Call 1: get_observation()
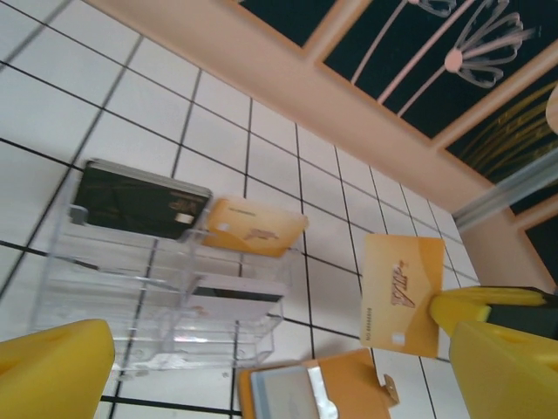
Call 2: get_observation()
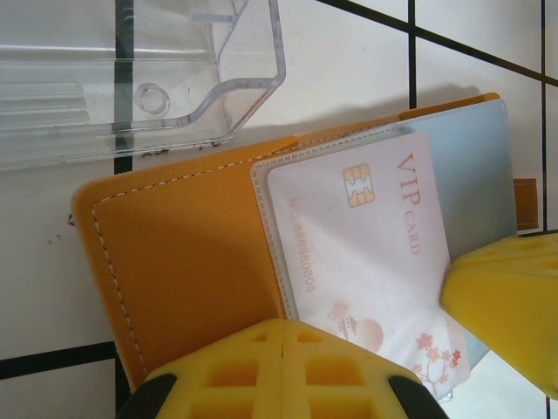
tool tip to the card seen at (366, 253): 33 millimetres
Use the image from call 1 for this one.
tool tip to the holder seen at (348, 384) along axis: 172 millimetres
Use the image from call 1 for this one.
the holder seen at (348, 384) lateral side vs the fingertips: Right
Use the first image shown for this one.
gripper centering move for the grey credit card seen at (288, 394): Right by 8 millimetres and down by 232 millimetres
